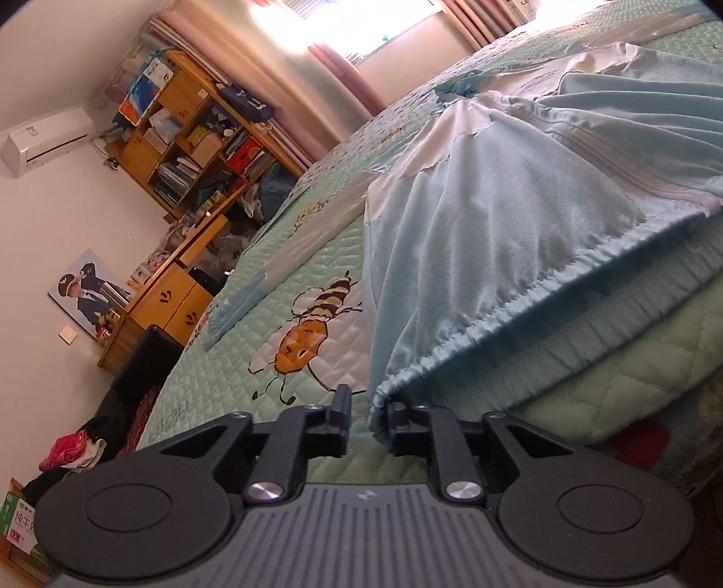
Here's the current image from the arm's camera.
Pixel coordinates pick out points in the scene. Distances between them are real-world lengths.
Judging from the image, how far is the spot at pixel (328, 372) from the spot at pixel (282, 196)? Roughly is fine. I'd say 87 inches.
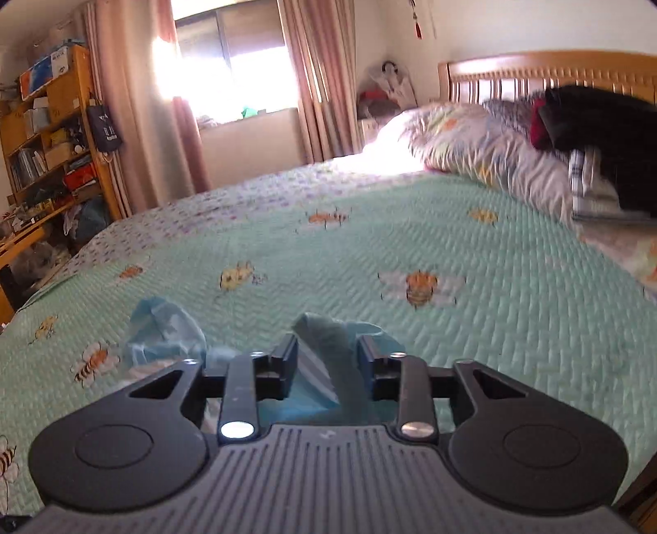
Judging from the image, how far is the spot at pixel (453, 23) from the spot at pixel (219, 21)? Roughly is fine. I'd say 91 inches.
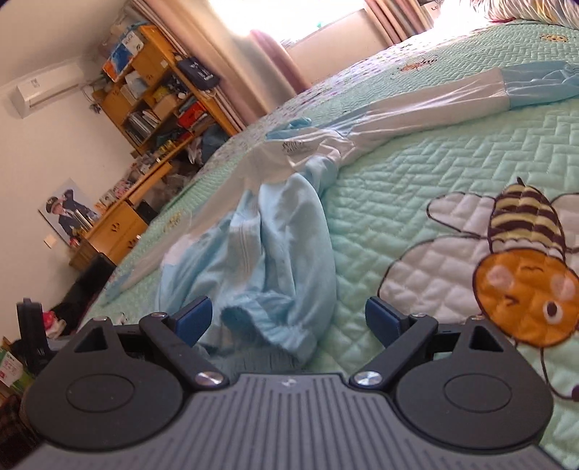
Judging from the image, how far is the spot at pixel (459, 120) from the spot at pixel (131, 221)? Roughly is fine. I'd say 71 inches.
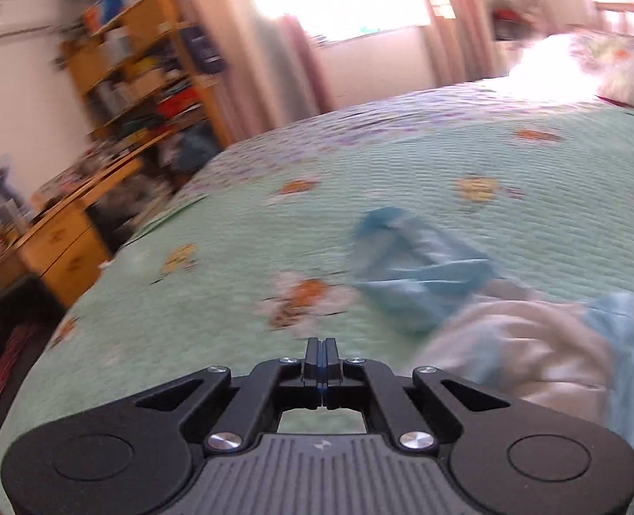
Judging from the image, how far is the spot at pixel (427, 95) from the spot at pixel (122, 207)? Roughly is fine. I'd say 74 inches.
